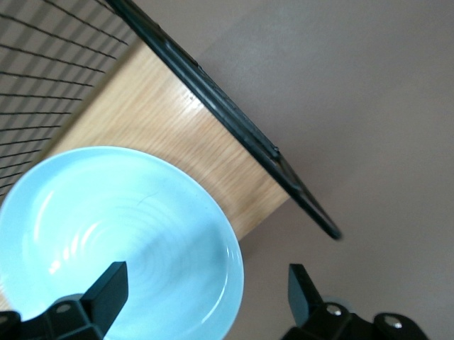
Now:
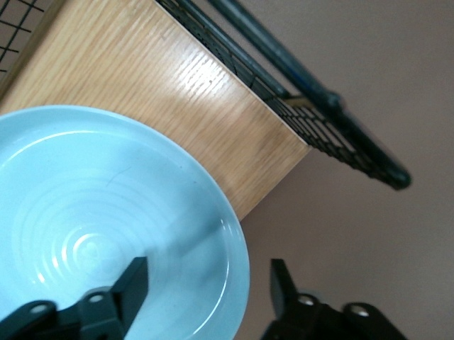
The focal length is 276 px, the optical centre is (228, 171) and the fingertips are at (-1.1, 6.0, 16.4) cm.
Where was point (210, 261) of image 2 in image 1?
[213, 271]
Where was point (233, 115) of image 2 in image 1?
[239, 159]
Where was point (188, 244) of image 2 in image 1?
[196, 256]
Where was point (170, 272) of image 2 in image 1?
[181, 276]
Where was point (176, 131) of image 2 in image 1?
[194, 168]
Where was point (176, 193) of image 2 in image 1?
[190, 215]
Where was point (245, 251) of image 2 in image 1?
[241, 266]
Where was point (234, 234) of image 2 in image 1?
[233, 251]
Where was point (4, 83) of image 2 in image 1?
[67, 121]
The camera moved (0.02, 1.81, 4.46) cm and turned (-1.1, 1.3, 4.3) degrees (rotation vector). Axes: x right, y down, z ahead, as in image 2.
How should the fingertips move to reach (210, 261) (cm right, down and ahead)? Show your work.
Same point in image 1: (213, 271)
Lens distortion: small
With the camera's turn undone = (213, 271) rotated by (1.1, -1.3, -4.3) degrees = (214, 266)
Shift in y = 266 − 261 = 5 px, too small to triangulate
Estimated depth ≈ 16.7 cm
Right of the camera = (x − centre x) × depth / focal length = (210 − 228) × 16.7 / 276 = -1.1 cm
Down from the camera = (y − centre y) × depth / focal length = (261 − 171) × 16.7 / 276 = 5.4 cm
Offset = (right, down, depth) − fingertips = (-1.1, 5.4, 16.7) − (-1.1, 6.0, 16.4) = (0.0, -0.6, 0.3) cm
If I closed now, would that point be between the fingertips? yes
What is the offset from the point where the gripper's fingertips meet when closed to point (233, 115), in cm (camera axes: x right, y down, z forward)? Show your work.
Same point in image 1: (239, 159)
Lens distortion: small
With the camera's turn undone = (239, 159) rotated by (1.1, -1.3, -4.3) degrees = (232, 153)
Shift in y = 153 − 115 = 38 px
Pixels from centre = 153 − 171 = -18 px
Depth = (focal length × move down − pixels from centre × move ahead) / shift = (276 × 1.81 − (-18) × 4.46) / 38 = (499.56 − (-80.28)) / 38 = 579.84 / 38 = 15.3 cm
Right of the camera = (x − centre x) × depth / focal length = (233 − 228) × 15.3 / 276 = 0.3 cm
Down from the camera = (y − centre y) × depth / focal length = (115 − 171) × 15.3 / 276 = -3.1 cm
Offset = (right, down, depth) − fingertips = (0.3, -3.1, 15.3) − (-1.1, 6.0, 16.4) = (1.4, -9.1, -1.1) cm
If I closed now, would that point be between the fingertips? no
